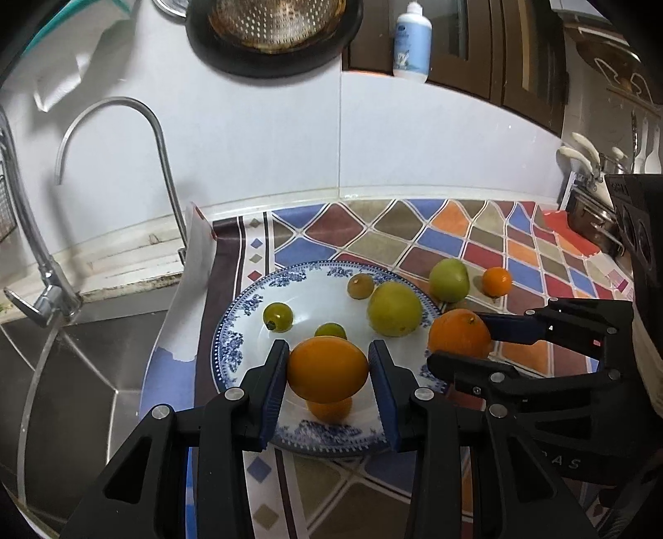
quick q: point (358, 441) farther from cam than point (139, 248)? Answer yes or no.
no
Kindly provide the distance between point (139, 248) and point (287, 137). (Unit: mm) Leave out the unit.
293
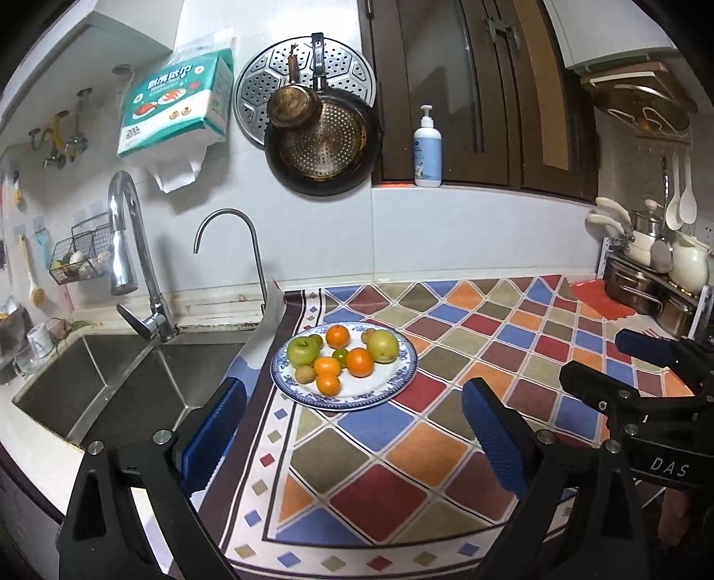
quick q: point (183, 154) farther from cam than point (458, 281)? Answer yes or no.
no
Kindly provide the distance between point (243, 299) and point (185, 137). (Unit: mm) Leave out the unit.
382
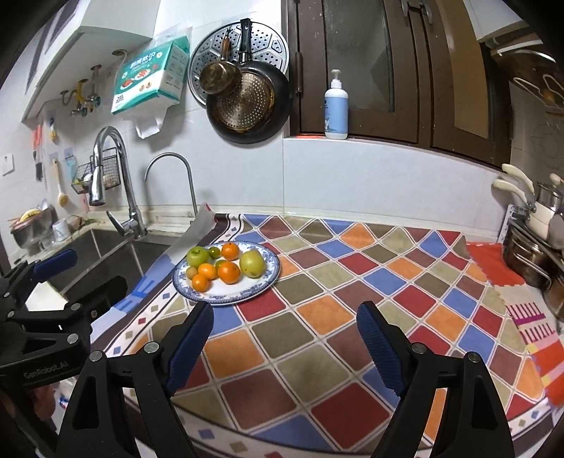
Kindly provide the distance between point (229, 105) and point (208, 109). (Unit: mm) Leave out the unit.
71
